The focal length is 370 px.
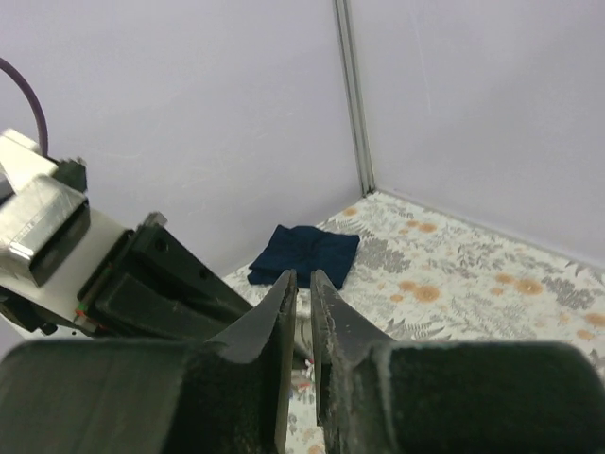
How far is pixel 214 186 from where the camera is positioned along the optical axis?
2.775ft

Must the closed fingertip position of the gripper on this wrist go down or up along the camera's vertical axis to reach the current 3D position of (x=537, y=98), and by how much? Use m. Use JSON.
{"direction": "up", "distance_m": 0.241}

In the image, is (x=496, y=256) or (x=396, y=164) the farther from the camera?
(x=396, y=164)

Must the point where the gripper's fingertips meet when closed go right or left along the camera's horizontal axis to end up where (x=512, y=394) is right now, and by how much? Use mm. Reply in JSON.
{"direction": "right", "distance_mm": 18}

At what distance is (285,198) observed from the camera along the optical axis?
96.8cm

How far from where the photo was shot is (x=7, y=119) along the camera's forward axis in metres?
0.60

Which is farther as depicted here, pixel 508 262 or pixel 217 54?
pixel 217 54

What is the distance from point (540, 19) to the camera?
56.1 centimetres

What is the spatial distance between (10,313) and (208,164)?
580 millimetres

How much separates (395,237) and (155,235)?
698mm

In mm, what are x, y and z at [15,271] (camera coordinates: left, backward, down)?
(132, -166, 18)

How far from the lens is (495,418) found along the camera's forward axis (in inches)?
1.19

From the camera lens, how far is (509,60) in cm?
62.3

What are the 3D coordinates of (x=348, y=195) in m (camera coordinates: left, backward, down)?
(-0.124, -1.085, -0.105)

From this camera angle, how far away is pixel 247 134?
848 mm

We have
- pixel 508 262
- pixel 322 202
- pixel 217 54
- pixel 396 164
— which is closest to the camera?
pixel 508 262

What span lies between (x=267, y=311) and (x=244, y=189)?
2.669 ft

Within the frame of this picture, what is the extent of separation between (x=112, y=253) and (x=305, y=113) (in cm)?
77.3

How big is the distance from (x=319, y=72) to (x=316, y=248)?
43.3 cm

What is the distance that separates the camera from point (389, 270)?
2.472ft

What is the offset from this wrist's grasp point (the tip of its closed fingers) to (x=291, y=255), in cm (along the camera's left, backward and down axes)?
(3.0, -66.3, 3.5)

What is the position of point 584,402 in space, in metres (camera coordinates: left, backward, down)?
(-0.024, -0.031, 0.015)

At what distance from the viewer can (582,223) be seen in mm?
653

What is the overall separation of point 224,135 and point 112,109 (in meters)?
0.23

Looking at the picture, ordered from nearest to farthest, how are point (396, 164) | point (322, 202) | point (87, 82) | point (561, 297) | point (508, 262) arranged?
point (561, 297) < point (87, 82) < point (508, 262) < point (396, 164) < point (322, 202)

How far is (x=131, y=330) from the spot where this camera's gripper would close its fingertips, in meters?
0.11

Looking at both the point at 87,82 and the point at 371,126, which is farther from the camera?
the point at 371,126
